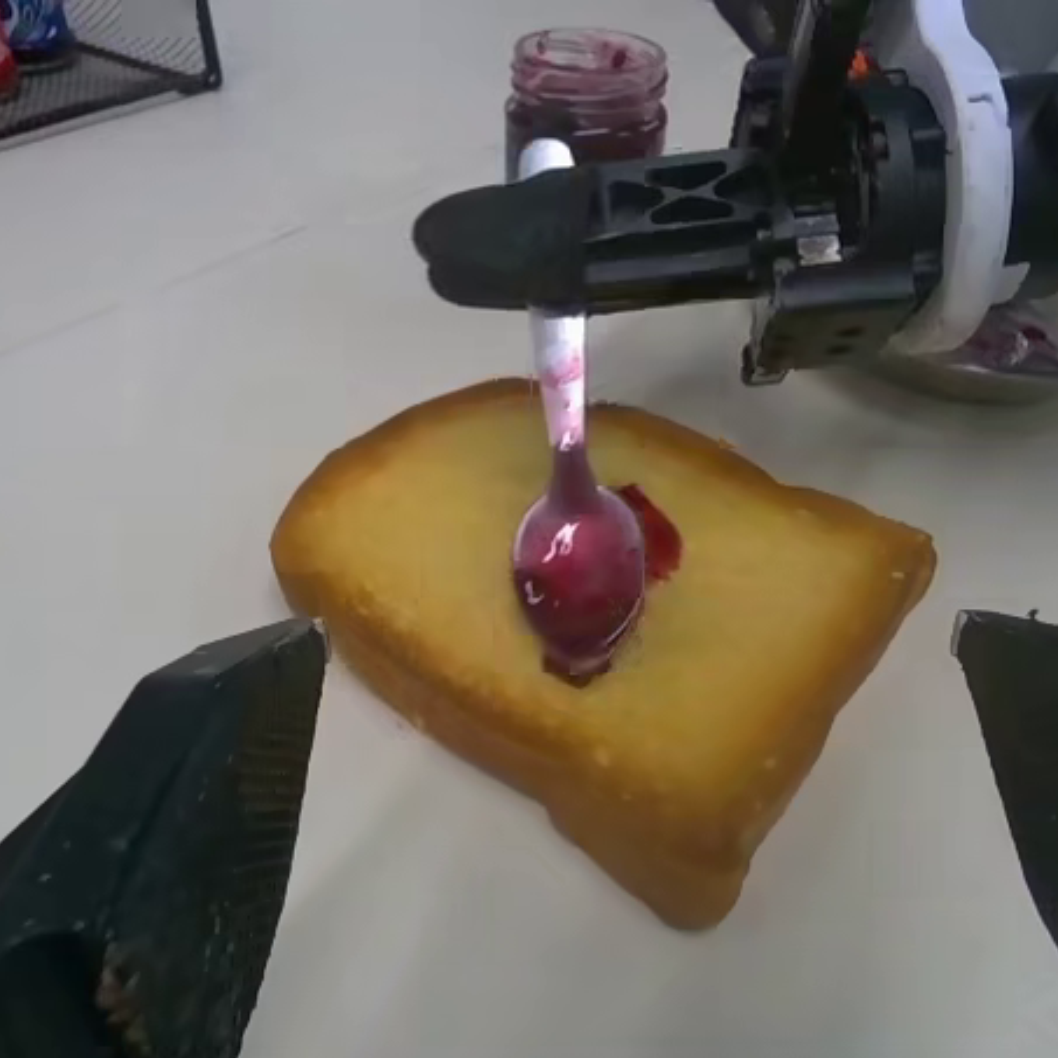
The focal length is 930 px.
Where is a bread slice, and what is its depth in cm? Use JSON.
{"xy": [666, 764], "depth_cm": 17.3}
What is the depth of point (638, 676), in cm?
18.9
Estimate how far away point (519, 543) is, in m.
0.18
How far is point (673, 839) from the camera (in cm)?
16.6
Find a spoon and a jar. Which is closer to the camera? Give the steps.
Spoon: pixel (578, 547), depth ≈ 17.7 cm
Jar: pixel (587, 87), depth ≈ 29.4 cm
Compare the depths: 17.7 < 29.4
Answer: spoon
